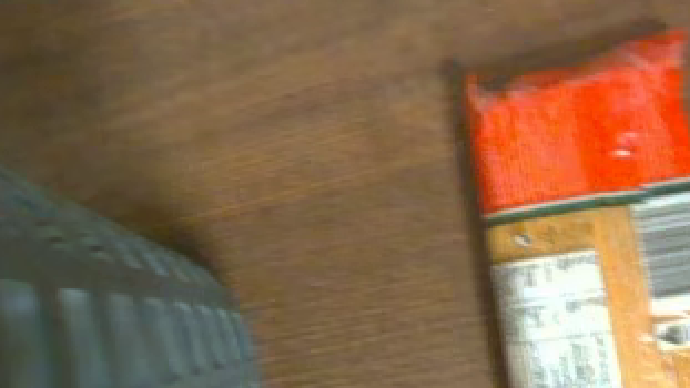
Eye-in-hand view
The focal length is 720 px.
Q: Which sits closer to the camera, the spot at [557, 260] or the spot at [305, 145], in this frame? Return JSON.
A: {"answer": "spot at [557, 260]"}
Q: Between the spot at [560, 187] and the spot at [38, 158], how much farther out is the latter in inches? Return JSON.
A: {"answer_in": 3.1}
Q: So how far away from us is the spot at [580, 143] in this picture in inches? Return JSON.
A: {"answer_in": 11.4}
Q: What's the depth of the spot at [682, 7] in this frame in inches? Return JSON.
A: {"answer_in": 12.6}
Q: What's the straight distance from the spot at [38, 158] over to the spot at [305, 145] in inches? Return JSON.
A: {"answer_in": 5.6}
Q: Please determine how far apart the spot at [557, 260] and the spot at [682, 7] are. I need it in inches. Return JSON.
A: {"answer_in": 4.9}
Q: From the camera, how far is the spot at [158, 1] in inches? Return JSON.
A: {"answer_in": 14.4}
